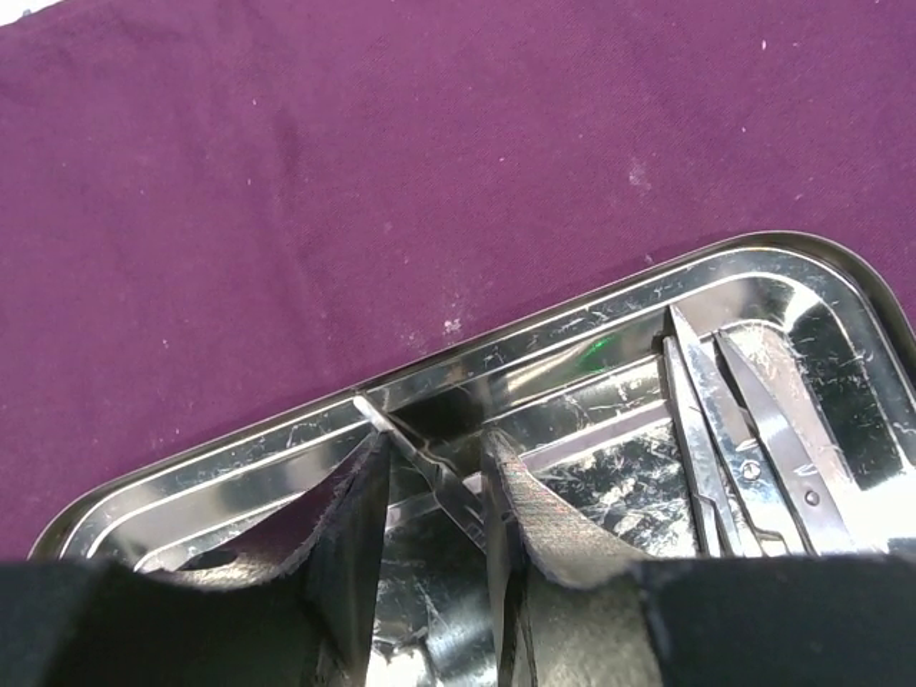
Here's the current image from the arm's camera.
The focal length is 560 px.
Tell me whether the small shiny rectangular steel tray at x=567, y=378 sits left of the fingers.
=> no
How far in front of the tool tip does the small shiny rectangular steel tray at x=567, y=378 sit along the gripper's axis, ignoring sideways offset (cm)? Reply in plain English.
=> The approach depth from the fingertips to the small shiny rectangular steel tray at x=567, y=378 is about 1.6 cm.
